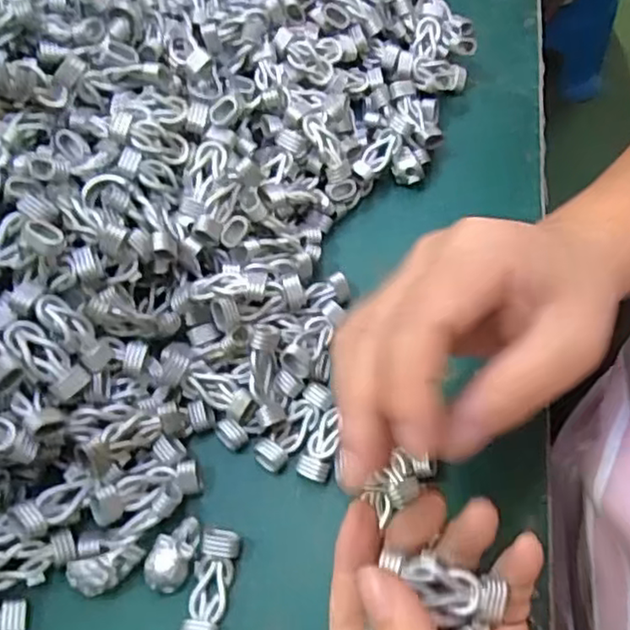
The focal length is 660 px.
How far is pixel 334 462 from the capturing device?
29.9 centimetres

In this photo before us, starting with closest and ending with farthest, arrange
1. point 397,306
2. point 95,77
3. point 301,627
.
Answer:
point 397,306, point 301,627, point 95,77

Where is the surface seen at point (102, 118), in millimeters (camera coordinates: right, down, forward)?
(-101, -96, 343)

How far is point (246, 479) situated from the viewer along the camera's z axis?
307 millimetres

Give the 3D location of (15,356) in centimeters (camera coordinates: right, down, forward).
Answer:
(-11.8, 1.7, 28.4)

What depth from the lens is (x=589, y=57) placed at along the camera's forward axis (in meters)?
1.240

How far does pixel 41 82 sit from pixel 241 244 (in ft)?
0.401

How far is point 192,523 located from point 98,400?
67 mm

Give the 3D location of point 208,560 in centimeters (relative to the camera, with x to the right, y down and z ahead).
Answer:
(-4.2, 10.4, 28.6)

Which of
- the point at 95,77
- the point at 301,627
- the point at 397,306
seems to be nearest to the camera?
the point at 397,306

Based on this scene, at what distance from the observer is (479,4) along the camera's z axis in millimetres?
442

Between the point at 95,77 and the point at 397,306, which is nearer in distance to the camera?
the point at 397,306

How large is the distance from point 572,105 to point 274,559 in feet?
4.175

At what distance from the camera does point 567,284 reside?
0.213 m

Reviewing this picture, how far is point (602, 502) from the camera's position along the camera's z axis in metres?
0.265

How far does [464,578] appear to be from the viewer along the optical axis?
0.226 meters

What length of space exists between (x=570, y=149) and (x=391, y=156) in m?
1.135

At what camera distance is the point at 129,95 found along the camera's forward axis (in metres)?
0.337

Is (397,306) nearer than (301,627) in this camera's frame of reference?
Yes

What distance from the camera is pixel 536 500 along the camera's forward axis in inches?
11.50

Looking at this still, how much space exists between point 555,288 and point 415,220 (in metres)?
0.165

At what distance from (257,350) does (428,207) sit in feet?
0.457
